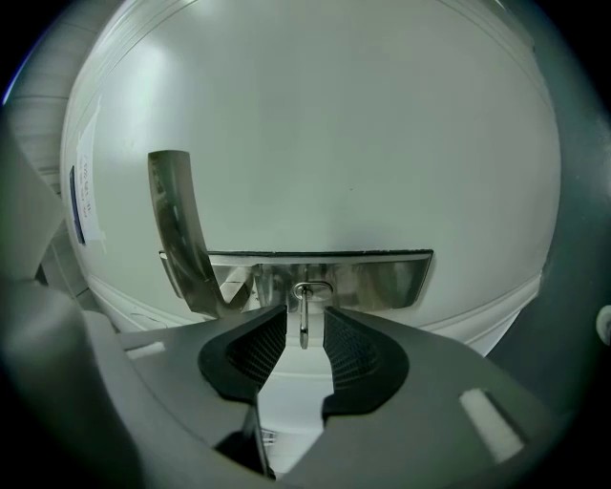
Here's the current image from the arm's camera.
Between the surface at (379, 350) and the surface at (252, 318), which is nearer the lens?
surface at (379, 350)
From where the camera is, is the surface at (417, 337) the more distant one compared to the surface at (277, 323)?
no
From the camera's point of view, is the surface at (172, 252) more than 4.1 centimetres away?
yes
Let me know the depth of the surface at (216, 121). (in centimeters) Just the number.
8.3
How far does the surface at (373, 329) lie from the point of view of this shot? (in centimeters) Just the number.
6.4
